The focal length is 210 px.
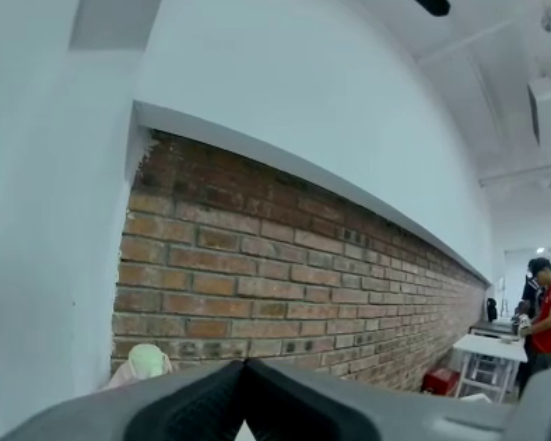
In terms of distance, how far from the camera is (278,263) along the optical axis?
61.8 centimetres

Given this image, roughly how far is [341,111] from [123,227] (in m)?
0.70

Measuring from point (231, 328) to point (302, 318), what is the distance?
9.78 inches

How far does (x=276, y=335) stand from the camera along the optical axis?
570 mm

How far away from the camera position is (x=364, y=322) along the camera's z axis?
0.81 m

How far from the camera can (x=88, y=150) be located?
0.24m

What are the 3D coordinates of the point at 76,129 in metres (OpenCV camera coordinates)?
(-0.287, -0.152, 0.231)

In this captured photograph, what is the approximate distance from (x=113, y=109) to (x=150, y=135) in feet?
0.74

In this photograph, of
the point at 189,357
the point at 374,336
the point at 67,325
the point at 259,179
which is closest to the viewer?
the point at 67,325

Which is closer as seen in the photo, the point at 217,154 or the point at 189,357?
the point at 189,357

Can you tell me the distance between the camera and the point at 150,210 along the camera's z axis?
450 mm

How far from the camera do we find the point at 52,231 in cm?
18.1

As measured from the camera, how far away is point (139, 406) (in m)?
0.04

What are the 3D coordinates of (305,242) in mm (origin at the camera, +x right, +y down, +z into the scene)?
(99, 71, 689)

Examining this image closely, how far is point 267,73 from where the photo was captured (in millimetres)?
508

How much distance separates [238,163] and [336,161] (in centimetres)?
27.3

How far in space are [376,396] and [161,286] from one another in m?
0.49

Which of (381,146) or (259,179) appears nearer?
(259,179)

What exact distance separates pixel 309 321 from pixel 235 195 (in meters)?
0.47

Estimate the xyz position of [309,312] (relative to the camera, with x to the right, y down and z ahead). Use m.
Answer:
(0.119, 0.301, 0.653)

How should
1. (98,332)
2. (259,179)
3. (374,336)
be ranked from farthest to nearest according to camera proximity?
(374,336) > (259,179) > (98,332)

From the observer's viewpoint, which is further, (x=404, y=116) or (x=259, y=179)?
(x=404, y=116)

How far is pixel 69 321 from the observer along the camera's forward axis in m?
0.18
